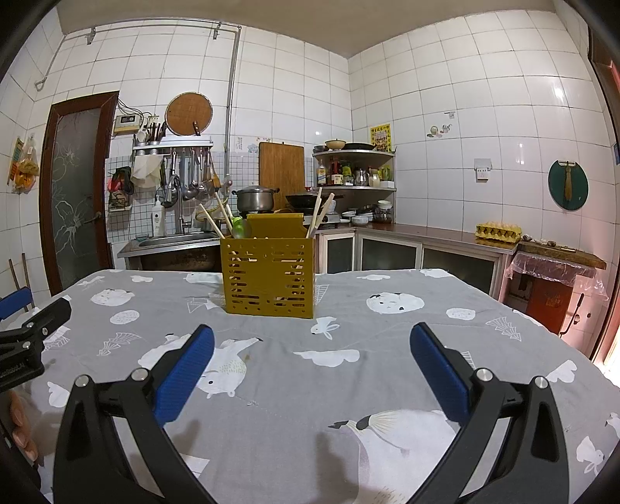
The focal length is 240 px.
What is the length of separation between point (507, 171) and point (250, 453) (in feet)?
6.203

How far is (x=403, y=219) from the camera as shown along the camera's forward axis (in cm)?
199.0

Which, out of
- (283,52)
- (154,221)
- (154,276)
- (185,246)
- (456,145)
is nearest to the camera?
(154,276)

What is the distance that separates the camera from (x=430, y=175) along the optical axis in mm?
1698

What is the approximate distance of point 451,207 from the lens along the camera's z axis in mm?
1597

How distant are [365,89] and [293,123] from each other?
92.8 cm

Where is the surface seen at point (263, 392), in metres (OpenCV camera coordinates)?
(-0.048, 0.139, 0.210)

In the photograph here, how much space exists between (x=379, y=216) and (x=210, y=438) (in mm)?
2075

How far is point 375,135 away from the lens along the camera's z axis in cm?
207.2

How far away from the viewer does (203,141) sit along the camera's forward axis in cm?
143.9

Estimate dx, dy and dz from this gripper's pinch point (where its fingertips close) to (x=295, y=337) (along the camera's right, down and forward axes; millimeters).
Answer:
(-22, 78, 189)

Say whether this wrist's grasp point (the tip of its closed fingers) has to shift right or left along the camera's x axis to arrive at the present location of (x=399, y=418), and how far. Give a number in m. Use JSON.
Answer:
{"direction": "right", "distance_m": 0.079}

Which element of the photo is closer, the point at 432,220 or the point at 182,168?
the point at 182,168

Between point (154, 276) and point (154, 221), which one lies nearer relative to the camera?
point (154, 276)

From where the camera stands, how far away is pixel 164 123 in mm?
1270

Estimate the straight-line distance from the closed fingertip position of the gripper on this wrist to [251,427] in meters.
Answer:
0.129

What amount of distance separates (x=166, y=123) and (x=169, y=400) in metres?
1.845

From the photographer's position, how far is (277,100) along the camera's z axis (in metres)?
1.763

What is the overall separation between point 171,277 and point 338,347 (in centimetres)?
47.0

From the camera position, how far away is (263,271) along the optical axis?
369mm

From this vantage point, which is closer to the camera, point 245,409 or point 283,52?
point 245,409

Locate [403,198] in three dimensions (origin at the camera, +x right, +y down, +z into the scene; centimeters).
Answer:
(81.1, -49.3, 195.7)

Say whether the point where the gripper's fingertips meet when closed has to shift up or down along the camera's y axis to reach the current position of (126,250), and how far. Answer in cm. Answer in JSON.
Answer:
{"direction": "up", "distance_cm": 5.7}

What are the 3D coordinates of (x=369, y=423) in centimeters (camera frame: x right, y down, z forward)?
(5.1, 14.8, 16.6)

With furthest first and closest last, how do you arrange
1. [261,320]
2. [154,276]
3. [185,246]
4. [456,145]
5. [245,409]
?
1. [456,145]
2. [185,246]
3. [154,276]
4. [261,320]
5. [245,409]

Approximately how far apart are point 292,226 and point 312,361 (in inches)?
9.57

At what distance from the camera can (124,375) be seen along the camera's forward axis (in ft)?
0.627
